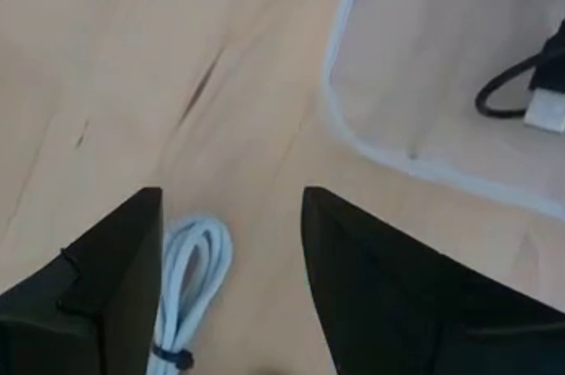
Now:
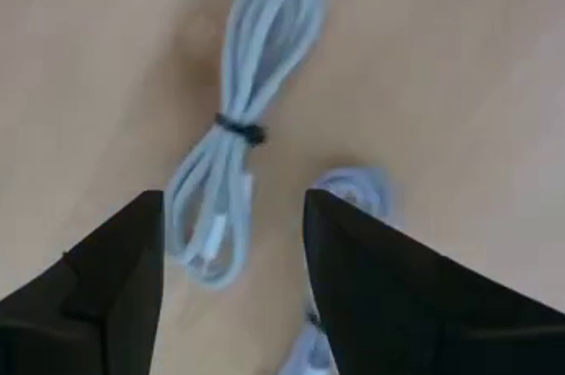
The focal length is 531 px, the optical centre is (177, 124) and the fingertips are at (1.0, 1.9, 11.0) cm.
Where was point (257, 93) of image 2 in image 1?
[183, 322]
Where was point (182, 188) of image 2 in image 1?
out of view
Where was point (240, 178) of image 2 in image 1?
out of view
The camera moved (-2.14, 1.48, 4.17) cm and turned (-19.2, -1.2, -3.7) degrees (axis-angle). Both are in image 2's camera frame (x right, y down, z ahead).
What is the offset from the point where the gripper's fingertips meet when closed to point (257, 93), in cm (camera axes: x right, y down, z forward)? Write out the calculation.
In image 1: (183, 322)
Lens distortion: small
Without the rotation = (183, 322) rotated by (19.2, 1.2, 3.7) degrees = (187, 136)
Shift in x = 187 - 257 = -70 px
Pixels from centre = 187 - 177 = 10 px
Depth = (focal length × move right - pixels from centre × move ahead) / shift = (531 × (-2.14) - 10 × 4.17) / (-70) = (-1136.34 - 41.7) / (-70) = -1178.04 / (-70) = 16.8 cm
Right of the camera = (x - centre x) × depth / focal length = (257 - 177) × 16.8 / 531 = 2.5 cm
Down from the camera = (y - centre y) × depth / focal length = (93 - 124) × 16.8 / 531 = -1.0 cm
From the fingertips = (right, down, depth) - fingertips = (2.5, -1.0, 16.8) - (1.0, 1.9, 11.0) = (1.5, -2.9, 5.8) cm
Would closing now pinch that exact spot? no
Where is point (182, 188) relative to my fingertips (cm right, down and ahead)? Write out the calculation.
In image 1: out of view, so can't triangulate
Depth ≈ 18.7 cm
Right of the camera = (x - centre x) × depth / focal length = (182 - 177) × 18.7 / 531 = 0.2 cm
Down from the camera = (y - centre y) × depth / focal length = (188 - 124) × 18.7 / 531 = 2.3 cm
From the fingertips = (right, down, depth) - fingertips = (0.2, 2.3, 18.7) - (1.0, 1.9, 11.0) = (-0.8, 0.4, 7.7) cm
Would closing now pinch that exact spot? no
